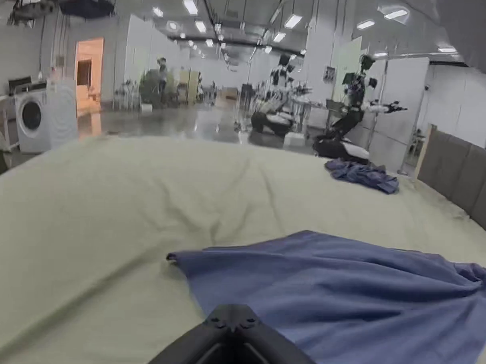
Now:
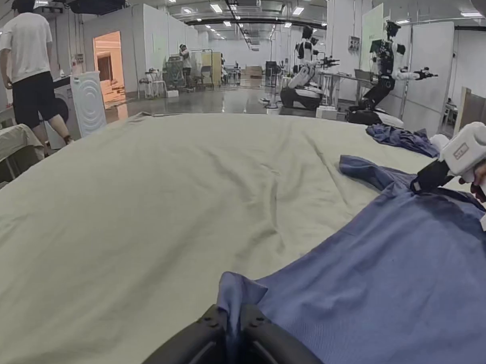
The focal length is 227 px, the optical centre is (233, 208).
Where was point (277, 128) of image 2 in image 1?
[235, 161]
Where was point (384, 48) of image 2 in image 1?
[356, 81]
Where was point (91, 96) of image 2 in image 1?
[65, 103]
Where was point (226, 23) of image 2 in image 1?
[209, 42]
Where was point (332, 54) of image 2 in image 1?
[306, 82]
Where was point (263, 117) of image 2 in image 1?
[225, 146]
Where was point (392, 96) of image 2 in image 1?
[361, 127]
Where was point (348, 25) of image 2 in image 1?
[326, 55]
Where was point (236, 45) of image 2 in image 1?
[215, 65]
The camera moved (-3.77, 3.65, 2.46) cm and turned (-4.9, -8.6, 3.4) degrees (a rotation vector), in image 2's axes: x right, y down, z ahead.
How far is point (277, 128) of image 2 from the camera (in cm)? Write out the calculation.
In image 1: (235, 161)
Lens distortion: too large to triangulate
Estimated depth ≈ 75.9 cm
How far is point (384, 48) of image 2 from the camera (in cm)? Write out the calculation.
In image 1: (356, 81)
Lens distortion: too large to triangulate
Estimated depth ≈ 179.7 cm
